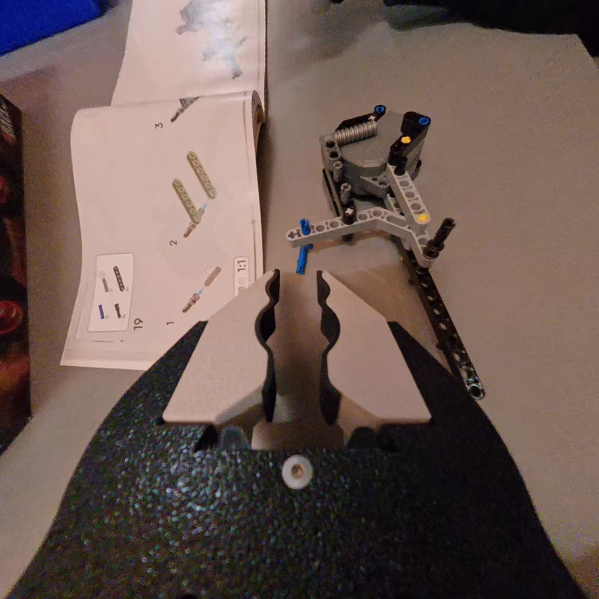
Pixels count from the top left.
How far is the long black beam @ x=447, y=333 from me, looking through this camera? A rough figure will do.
12 centimetres.
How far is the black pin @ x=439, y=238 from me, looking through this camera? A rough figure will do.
11 centimetres.
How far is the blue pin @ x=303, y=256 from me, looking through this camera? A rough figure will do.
16 centimetres.
